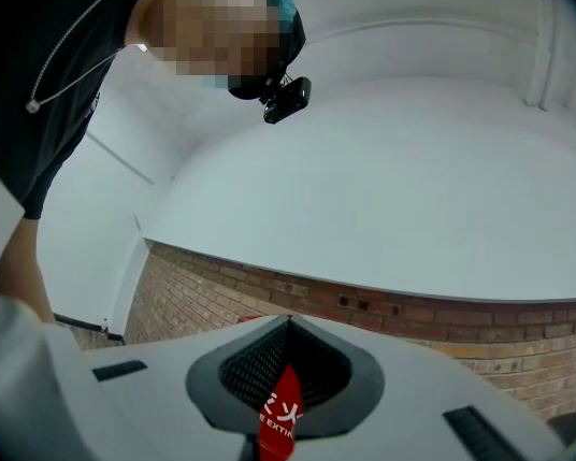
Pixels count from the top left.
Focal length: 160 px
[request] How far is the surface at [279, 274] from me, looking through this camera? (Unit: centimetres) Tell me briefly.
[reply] The surface at [279, 274] sits about 76.3 cm away.
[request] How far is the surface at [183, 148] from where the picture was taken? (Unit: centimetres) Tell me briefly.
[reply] 214.9 cm.
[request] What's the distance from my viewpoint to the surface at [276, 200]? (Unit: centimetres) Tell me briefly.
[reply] About 80.1 cm.
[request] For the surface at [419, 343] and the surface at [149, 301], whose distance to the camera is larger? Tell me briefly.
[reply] The surface at [149, 301] lies farther out.
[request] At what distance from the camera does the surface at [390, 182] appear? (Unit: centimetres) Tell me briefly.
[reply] 56.7 cm from the camera.
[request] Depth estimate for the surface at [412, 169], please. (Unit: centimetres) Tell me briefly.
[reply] Depth: 54.6 cm.
